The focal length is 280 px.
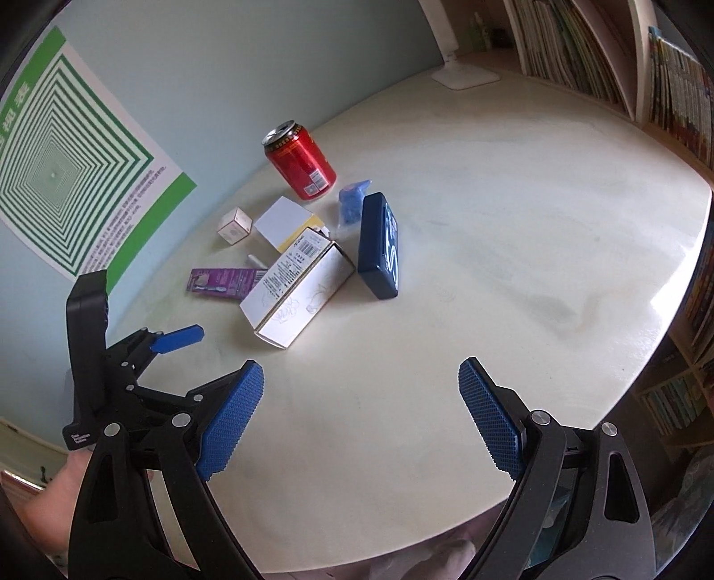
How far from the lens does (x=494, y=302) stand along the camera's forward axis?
8.00 inches

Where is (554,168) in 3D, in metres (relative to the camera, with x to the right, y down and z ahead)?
(0.223, -0.140, 0.233)

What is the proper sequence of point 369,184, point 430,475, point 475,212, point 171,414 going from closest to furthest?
point 171,414 < point 430,475 < point 475,212 < point 369,184

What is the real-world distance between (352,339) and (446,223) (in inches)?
5.77

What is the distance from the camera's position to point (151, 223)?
20.19 inches

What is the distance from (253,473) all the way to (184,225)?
0.59 metres

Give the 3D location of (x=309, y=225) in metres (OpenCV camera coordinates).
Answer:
(-0.058, -0.073, 0.299)

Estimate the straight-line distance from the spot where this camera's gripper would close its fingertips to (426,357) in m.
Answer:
0.10

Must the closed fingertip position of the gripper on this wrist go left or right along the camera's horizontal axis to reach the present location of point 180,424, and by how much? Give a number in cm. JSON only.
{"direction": "left", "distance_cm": 5.8}

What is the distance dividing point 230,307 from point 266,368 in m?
0.13

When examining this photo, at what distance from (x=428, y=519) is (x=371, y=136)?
0.51m

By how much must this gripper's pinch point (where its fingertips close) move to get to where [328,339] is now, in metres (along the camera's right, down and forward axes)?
(-0.032, 0.010, 0.126)

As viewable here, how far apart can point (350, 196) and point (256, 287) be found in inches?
5.88

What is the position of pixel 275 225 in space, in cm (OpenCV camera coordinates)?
(-10.8, -8.2, 32.7)

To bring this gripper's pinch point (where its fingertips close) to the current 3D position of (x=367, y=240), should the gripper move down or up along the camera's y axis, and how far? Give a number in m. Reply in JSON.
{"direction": "up", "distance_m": 0.079}

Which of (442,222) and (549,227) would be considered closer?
(549,227)

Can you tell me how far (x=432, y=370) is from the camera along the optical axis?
200mm

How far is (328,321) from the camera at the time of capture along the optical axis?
26.5 cm

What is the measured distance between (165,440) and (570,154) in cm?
41.8

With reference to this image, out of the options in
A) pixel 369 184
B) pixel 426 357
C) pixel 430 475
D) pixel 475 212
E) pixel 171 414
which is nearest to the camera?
pixel 171 414

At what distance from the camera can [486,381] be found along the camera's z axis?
0.09 meters

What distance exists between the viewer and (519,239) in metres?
0.22

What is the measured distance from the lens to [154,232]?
0.53 metres

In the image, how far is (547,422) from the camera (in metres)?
0.06

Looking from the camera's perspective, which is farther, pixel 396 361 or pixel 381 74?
pixel 381 74

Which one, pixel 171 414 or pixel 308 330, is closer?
pixel 171 414

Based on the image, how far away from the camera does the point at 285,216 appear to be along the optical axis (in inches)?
12.89
